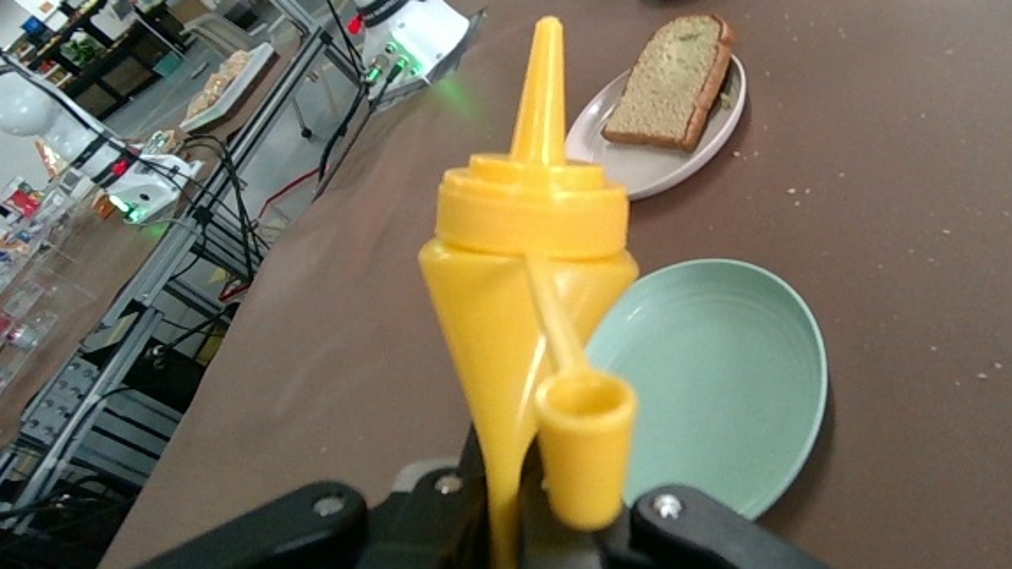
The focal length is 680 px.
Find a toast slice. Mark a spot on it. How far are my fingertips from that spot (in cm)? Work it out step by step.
Where the fingertips would meet: pixel (523, 435), depth ≈ 16.4 cm
Toast slice: pixel (674, 81), depth ≈ 64.4 cm
Ahead = object depth - fingertip depth = 64.4 - 16.4 = 48.0 cm
Right of the fingertips ≈ 11.1 cm
Down from the fingertips ≈ -15.8 cm
Straight-line distance = sqrt(ahead^2 + right^2 + down^2) = sqrt(48.0^2 + 11.1^2 + (-15.8)^2) = 51.7 cm
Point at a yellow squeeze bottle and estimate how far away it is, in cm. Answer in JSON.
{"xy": [521, 205], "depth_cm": 13.2}
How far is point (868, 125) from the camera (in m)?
0.51
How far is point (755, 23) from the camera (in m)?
0.69
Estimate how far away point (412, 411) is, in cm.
60.0
